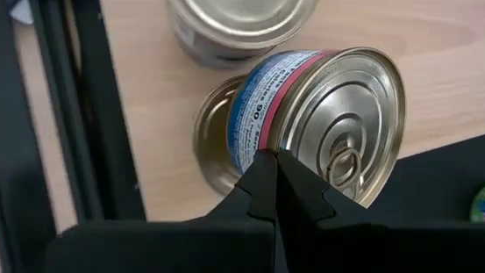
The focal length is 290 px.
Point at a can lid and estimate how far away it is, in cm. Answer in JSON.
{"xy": [220, 172], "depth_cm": 20.8}
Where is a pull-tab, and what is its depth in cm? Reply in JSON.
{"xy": [343, 173], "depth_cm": 12.9}
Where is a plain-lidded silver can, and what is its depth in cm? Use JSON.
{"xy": [316, 104], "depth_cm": 11.3}
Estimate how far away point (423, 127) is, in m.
0.270
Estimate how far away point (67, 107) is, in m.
0.212
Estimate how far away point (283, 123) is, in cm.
10.9
